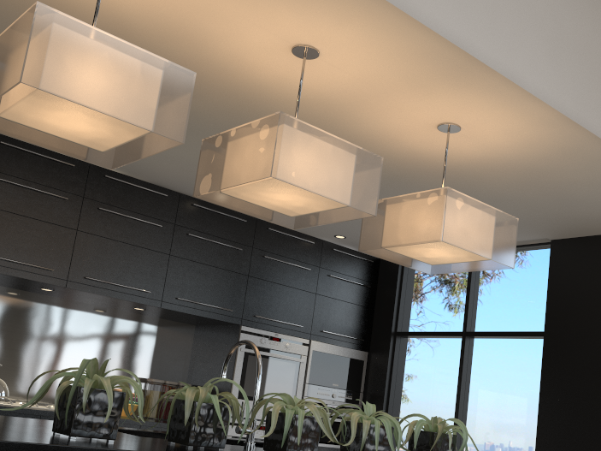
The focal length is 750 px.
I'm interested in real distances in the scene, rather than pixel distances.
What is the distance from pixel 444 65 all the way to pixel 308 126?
2.41 feet

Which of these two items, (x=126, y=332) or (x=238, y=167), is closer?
(x=238, y=167)

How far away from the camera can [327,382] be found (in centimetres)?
645

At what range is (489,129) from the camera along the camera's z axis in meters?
3.81

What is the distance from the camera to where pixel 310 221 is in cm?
340

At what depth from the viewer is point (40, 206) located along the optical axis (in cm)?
508

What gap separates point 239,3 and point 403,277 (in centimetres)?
417

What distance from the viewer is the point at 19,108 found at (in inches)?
99.6

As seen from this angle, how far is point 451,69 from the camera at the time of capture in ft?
10.7

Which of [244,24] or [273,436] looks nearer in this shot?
[273,436]

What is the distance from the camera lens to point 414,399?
20.9 ft

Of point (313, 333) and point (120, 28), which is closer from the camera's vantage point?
point (120, 28)

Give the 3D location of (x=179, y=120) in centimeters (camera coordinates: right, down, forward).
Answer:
(-40, -35, 254)

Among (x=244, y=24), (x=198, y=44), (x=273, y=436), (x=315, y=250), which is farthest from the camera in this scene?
(x=315, y=250)

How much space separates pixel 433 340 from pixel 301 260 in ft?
4.33

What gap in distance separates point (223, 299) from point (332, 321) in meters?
1.13

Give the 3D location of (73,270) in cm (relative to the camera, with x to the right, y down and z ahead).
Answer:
(-153, 30, 517)

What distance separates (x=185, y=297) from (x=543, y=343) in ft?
8.76

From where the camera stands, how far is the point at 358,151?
305 centimetres

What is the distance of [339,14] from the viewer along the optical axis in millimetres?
2964

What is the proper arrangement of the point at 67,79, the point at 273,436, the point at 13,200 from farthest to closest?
the point at 13,200 → the point at 273,436 → the point at 67,79

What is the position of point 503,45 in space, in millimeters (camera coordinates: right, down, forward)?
(870, -768, 3259)

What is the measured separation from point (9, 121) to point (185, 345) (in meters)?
3.92
